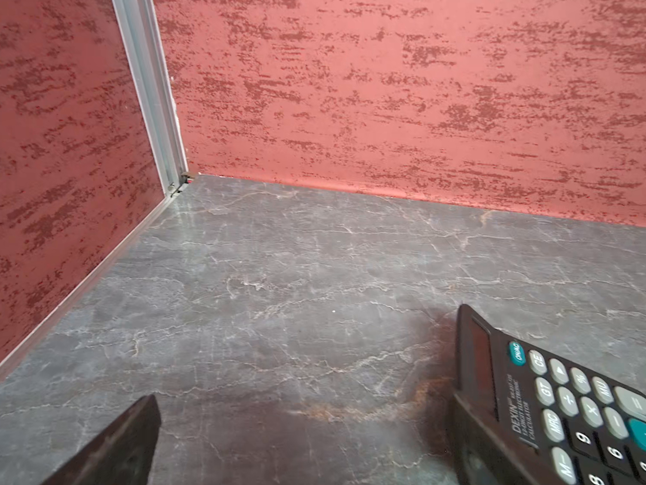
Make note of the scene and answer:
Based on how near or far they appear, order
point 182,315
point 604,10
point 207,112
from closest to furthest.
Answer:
point 182,315 → point 604,10 → point 207,112

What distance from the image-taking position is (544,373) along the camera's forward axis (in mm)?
218

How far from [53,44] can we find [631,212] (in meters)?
0.74

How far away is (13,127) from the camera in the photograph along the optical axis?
0.24m

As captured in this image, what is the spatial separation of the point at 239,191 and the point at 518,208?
41.8 centimetres

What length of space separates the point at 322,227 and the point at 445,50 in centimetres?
24.2

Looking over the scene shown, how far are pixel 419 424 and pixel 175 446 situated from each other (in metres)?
0.16

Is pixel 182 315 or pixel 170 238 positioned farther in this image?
pixel 170 238

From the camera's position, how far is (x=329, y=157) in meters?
0.45

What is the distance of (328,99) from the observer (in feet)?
1.31

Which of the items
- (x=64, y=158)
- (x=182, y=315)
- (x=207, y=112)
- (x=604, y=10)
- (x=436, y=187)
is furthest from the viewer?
(x=436, y=187)

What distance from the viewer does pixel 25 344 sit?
265mm

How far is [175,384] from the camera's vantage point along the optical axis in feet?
0.68

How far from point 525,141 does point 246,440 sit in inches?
17.94

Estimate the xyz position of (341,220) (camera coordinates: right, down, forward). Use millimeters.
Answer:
(22, -27, 383)

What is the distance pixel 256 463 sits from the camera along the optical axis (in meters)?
0.18

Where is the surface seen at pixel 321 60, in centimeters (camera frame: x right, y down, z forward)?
(-0.4, -21.7, 37.3)

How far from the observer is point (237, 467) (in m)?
0.17

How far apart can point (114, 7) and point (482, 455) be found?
0.50 meters

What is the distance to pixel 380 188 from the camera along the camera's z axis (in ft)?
1.54

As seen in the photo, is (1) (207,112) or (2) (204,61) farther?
(1) (207,112)

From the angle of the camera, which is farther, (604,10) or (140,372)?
(604,10)

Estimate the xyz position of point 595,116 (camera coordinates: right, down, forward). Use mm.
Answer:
(328, -143, 381)
